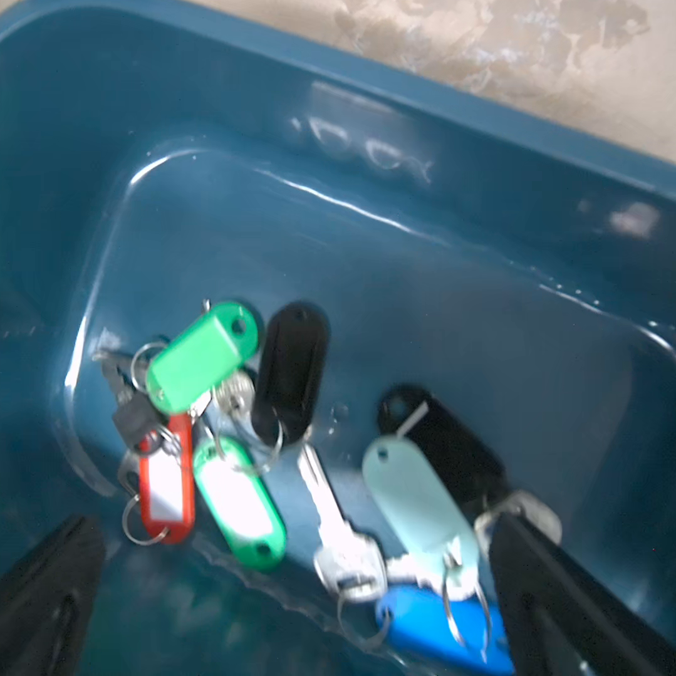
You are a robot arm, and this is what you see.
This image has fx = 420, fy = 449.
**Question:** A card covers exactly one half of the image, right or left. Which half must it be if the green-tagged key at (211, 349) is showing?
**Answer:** right

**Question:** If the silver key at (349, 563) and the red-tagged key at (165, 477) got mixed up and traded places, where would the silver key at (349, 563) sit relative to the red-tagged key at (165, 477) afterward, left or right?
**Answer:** left

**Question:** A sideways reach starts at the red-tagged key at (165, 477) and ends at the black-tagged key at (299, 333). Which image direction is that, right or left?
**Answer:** right

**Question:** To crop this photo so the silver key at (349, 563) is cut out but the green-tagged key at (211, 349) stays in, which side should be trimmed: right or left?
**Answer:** right

